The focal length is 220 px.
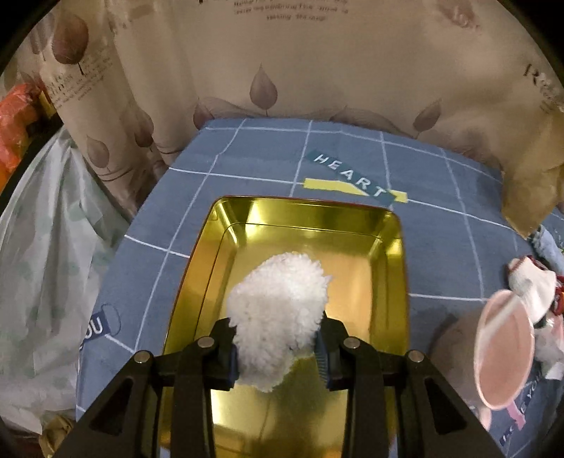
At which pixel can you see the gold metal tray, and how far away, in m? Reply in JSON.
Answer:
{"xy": [387, 254], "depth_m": 0.188}

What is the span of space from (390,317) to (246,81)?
0.400 meters

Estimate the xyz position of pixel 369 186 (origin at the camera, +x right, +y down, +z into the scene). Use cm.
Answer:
(11.8, -7.4, 25.5)

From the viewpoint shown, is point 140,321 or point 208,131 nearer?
point 140,321

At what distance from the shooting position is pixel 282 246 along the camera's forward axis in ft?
0.729

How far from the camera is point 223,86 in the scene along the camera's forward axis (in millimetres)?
312

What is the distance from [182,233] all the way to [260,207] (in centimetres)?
10.7

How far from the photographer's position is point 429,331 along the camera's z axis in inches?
6.34

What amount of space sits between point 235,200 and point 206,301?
10.0 centimetres

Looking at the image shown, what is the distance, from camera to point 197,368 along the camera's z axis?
0.060m

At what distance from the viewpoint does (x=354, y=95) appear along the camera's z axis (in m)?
0.277

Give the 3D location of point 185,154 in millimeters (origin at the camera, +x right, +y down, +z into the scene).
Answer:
(-156, -149, 317)

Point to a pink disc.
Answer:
(504,348)

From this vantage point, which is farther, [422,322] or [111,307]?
[111,307]

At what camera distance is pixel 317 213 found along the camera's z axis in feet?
0.662

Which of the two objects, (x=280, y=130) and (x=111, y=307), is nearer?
(x=111, y=307)

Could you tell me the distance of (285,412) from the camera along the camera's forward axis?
14.4 centimetres

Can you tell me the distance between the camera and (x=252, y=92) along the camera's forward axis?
0.315 meters

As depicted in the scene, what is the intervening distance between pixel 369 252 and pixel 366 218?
0.038 metres
